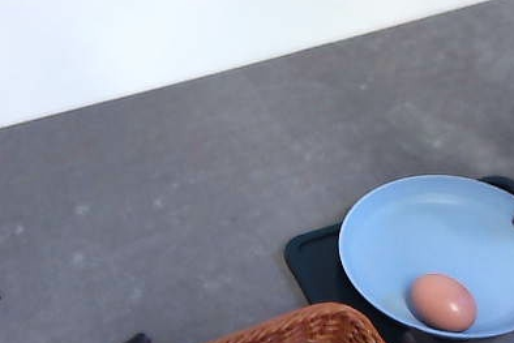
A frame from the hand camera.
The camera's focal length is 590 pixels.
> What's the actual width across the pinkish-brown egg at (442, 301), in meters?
0.054 meters
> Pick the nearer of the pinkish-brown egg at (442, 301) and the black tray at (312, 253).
the pinkish-brown egg
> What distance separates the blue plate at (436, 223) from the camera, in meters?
0.625 meters
